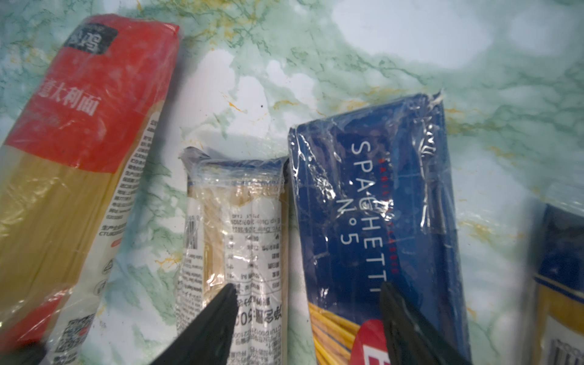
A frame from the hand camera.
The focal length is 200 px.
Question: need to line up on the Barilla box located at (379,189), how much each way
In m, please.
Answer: right 0.034 m; up 0.041 m

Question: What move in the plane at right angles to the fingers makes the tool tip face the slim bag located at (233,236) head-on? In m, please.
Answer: left 0.042 m; up 0.004 m

